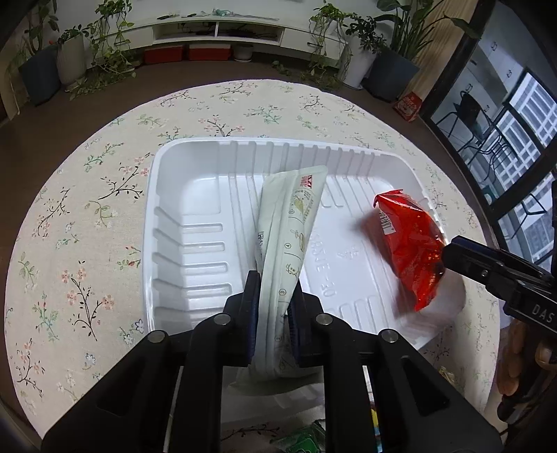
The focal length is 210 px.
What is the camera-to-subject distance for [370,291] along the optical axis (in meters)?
0.16

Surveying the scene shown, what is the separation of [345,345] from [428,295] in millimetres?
121

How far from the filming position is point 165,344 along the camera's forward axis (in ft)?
0.20

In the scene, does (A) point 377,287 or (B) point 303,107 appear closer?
(A) point 377,287

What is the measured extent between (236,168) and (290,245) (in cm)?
10.0

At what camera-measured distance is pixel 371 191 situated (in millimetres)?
212

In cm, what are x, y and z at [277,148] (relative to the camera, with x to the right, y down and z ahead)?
(0.5, -6.3, 17.4)

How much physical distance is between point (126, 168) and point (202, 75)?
1.46 meters

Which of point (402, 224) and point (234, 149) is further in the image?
point (234, 149)

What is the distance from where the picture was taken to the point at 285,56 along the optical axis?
153.0 cm

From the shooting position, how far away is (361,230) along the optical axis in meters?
0.18

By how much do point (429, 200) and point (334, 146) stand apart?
0.422 feet

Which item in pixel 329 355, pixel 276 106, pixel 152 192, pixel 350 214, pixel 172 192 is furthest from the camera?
pixel 276 106

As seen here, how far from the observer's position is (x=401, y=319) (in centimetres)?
14.9

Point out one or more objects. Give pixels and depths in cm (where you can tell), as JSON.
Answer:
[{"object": "flowered desk", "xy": [79, 223]}, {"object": "white plastic tray", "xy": [180, 216], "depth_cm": 15.3}, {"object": "pale green-and-white snack packet", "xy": [289, 237], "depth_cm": 10.6}]

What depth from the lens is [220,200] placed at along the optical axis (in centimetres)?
16.8

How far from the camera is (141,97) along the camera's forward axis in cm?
96.8

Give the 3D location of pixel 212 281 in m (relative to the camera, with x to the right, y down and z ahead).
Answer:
(-0.040, 0.039, 0.136)
